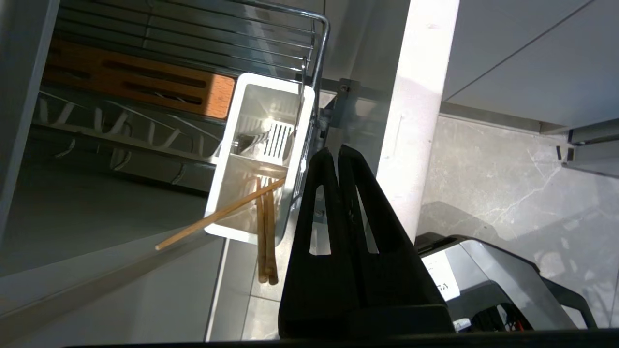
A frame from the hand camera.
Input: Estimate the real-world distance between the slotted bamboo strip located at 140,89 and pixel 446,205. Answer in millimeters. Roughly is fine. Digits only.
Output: 802
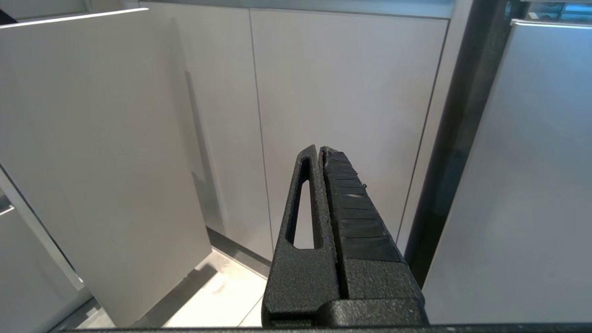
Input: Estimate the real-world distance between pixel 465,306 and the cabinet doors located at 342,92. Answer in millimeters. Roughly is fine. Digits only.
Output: 372
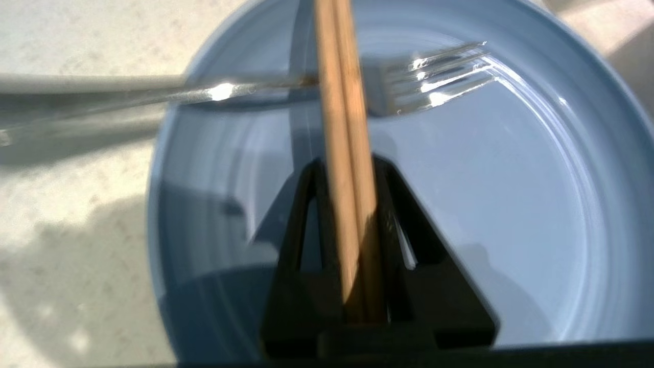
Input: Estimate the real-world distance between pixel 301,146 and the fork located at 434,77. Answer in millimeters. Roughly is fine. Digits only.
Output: 71
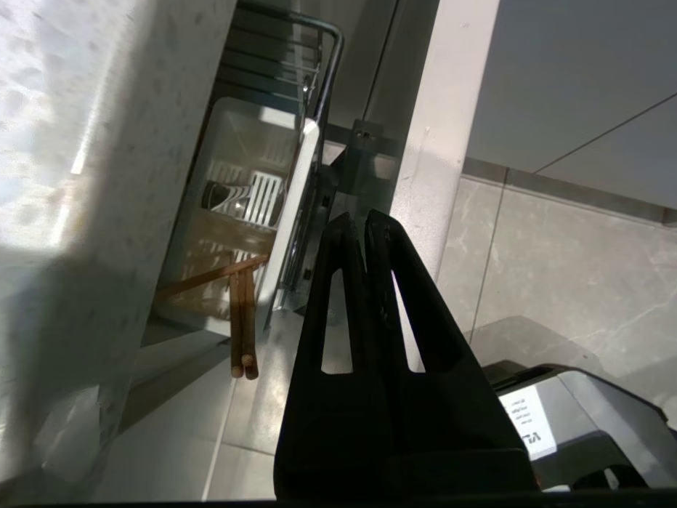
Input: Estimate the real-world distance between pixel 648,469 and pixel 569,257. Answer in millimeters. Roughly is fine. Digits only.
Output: 407
